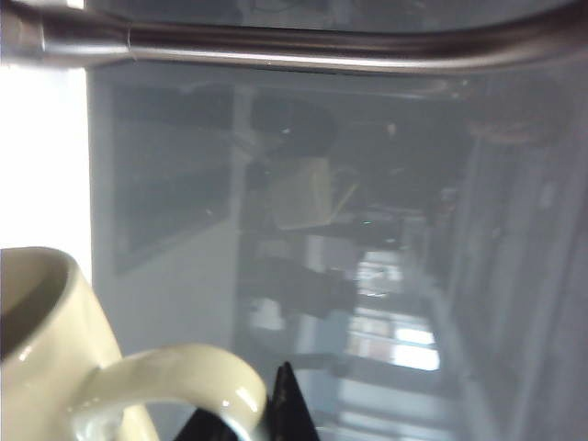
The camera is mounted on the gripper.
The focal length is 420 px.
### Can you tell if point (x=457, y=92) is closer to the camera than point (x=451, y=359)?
Yes.

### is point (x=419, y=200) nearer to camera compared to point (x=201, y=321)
Yes.

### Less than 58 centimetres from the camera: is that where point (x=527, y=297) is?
Yes.

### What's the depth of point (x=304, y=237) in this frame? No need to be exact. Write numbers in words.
Thirty-six centimetres.

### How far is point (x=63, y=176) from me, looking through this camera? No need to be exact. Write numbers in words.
Thirty-five centimetres.

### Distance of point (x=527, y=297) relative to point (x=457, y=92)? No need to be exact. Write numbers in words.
Seventeen centimetres.

